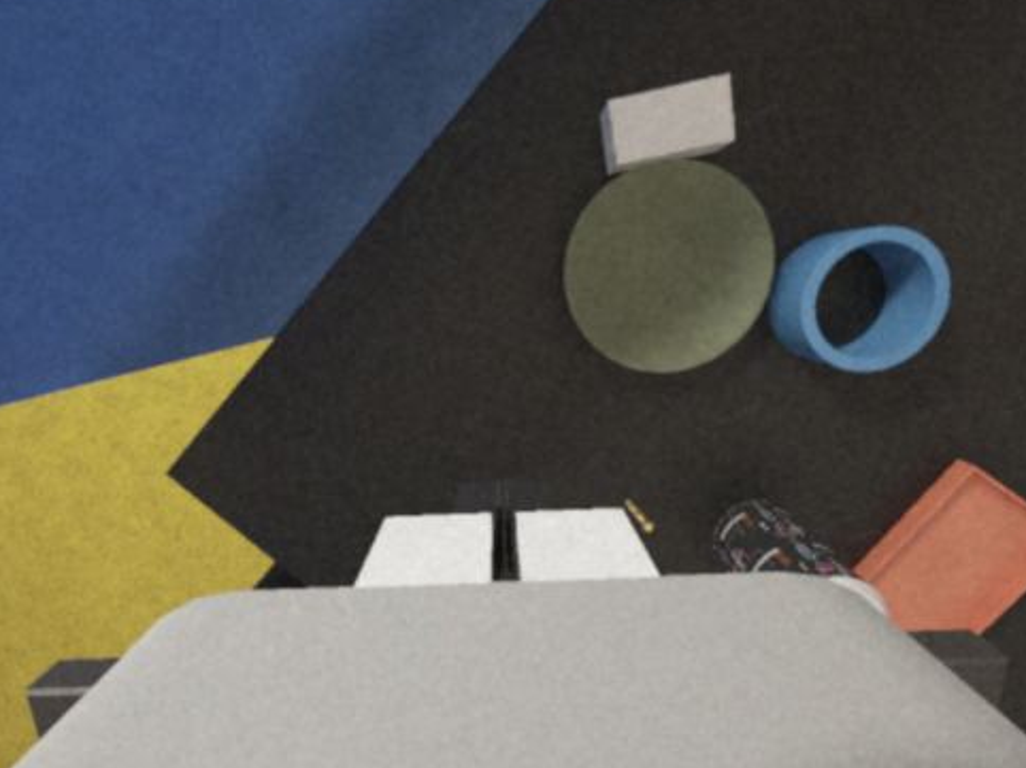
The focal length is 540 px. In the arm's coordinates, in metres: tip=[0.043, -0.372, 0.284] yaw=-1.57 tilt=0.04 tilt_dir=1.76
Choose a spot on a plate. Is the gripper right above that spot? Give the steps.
Plate: pixel (669, 264)
Where the gripper would land: (513, 348)
Offset right in the image ≈ 0.116 m
Offset up in the image ≈ 0.058 m
Image right, in the arm's axes = (cos(yaw), sin(yaw)) = (cos(-1.57), sin(-1.57)) = (0.001, -1.000)
Image up, in the arm's axes = (-sin(yaw), cos(yaw)) = (1.000, 0.001)
Move = offset right × image right + offset up × image up = 0.116 × (0.001, -1.000) + 0.058 × (1.000, 0.001) = (0.058, -0.116) m
Goal = tip + move = (0.043, -0.372) + (0.058, -0.116) = (0.101, -0.488) m
Length of the move = √(0.058² + (-0.116)²) = 0.130 m
Lined up (within 0.02 m)? 0.130 ≥ 0.02, so no
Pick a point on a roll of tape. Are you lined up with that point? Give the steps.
Roll of tape: pixel (899, 315)
Where the gripper would land: (513, 348)
Offset right in the image ≈ 0.273 m
Offset up in the image ≈ 0.016 m
Image right, in the arm's axes = (cos(yaw), sin(yaw)) = (cos(-1.57), sin(-1.57)) = (0.001, -1.000)
Image up, in the arm's axes = (-sin(yaw), cos(yaw)) = (1.000, 0.001)
Move = offset right × image right + offset up × image up = 0.273 × (0.001, -1.000) + 0.016 × (1.000, 0.001) = (0.016, -0.273) m
Goal = tip + move = (0.043, -0.372) + (0.016, -0.273) = (0.059, -0.645) m
Length of the move = √(0.016² + (-0.273)²) = 0.273 m
Lined up (within 0.02 m)? 0.273 ≥ 0.02, so no
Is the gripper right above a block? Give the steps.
Block: pixel (667, 124)
Where the gripper would land: (513, 348)
Offset right in the image ≈ 0.103 m
Offset up in the image ≈ 0.145 m
Image right, in the arm's axes = (cos(yaw), sin(yaw)) = (cos(-1.57), sin(-1.57)) = (0.001, -1.000)
Image up, in the arm's axes = (-sin(yaw), cos(yaw)) = (1.000, 0.001)
Move = offset right × image right + offset up × image up = 0.103 × (0.001, -1.000) + 0.145 × (1.000, 0.001) = (0.145, -0.103) m
Goal = tip + move = (0.043, -0.372) + (0.145, -0.103) = (0.188, -0.475) m
Length of the move = √(0.145² + (-0.103)²) = 0.178 m
Lined up (within 0.02 m)? 0.178 ≥ 0.02, so no
